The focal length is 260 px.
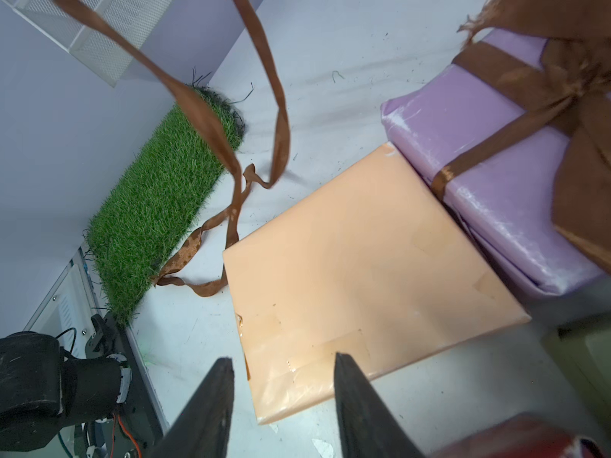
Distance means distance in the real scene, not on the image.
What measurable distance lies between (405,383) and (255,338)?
11.4cm

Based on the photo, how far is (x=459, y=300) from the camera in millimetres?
145

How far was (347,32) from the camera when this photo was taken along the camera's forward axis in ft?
1.126

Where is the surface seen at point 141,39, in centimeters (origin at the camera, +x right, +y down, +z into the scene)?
(-20.9, -22.6, 30.4)

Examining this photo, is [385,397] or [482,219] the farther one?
[385,397]

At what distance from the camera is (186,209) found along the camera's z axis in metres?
0.355

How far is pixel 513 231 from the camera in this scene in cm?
13.3

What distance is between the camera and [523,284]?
0.136 m

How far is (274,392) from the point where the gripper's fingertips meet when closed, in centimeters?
9.1

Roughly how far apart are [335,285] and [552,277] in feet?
0.337

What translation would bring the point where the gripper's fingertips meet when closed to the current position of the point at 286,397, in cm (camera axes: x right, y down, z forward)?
(-0.4, 5.1, 7.0)

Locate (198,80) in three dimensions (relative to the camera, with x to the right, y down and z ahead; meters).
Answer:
(-0.199, -0.256, 0.453)

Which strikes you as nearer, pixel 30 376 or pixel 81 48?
pixel 30 376

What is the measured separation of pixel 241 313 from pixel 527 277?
0.567 feet

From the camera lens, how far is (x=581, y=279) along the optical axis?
0.391 feet

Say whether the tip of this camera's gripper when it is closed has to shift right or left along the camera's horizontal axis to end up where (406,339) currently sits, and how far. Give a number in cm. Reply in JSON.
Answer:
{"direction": "right", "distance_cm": 6.4}

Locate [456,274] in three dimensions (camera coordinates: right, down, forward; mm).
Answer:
(81, 23, 149)

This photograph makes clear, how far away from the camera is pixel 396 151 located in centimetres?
18.6

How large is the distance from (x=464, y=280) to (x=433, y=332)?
0.031 meters

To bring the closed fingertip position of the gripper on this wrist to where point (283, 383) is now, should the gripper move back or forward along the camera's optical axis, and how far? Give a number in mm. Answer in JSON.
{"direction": "forward", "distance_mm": 73}

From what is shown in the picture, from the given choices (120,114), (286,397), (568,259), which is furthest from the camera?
(120,114)

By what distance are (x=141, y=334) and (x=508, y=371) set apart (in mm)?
383

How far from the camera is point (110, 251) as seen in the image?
387 millimetres

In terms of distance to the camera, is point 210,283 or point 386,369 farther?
point 210,283

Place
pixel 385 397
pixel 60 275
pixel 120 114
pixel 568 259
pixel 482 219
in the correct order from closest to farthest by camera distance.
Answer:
pixel 568 259
pixel 482 219
pixel 385 397
pixel 120 114
pixel 60 275

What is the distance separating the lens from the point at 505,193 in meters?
0.140
